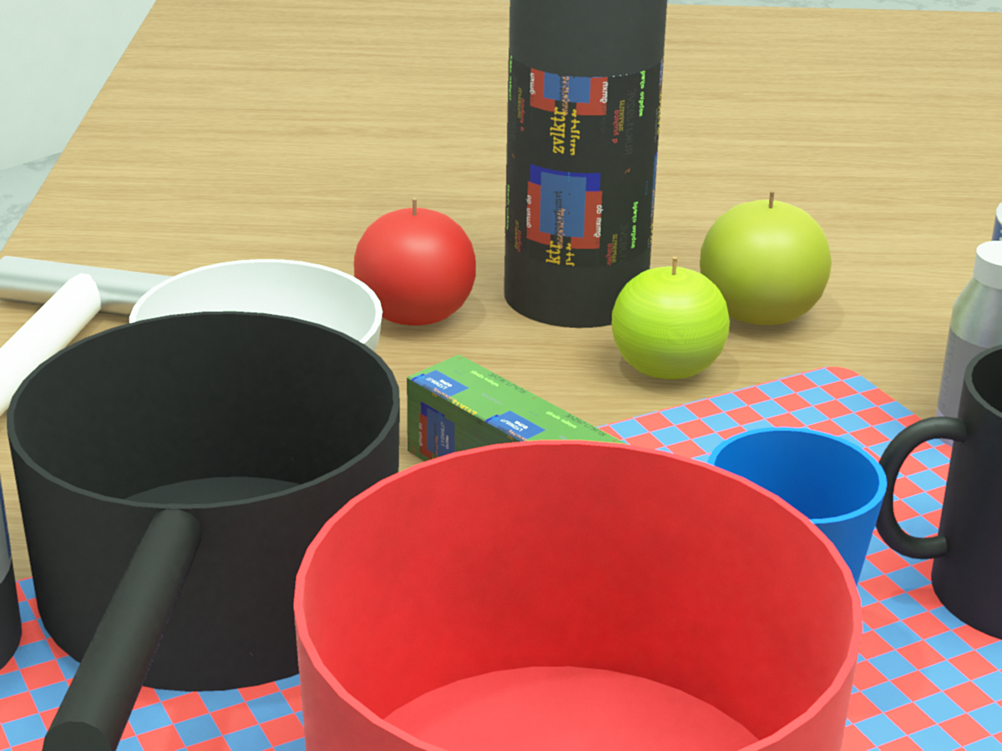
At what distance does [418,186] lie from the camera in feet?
4.020

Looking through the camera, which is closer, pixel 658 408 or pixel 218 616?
pixel 218 616

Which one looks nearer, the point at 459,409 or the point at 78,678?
the point at 78,678

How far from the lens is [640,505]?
2.378ft

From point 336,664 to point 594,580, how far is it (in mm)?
120

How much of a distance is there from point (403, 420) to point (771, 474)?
24.3 cm

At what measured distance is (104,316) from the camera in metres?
1.051

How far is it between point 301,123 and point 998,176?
50.4 centimetres

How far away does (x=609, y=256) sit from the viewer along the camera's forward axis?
3.377 feet

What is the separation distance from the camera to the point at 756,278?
1014 mm

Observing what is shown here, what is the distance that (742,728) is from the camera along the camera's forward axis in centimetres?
73.6

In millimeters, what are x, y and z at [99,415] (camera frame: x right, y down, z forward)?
(-190, 19, 847)

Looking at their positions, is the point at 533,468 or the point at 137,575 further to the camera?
the point at 533,468

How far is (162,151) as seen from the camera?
4.171 ft

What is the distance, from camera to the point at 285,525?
0.725 m

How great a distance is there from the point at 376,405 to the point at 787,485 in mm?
192

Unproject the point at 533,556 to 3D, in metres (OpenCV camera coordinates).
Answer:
(0.014, 0.075, 0.742)
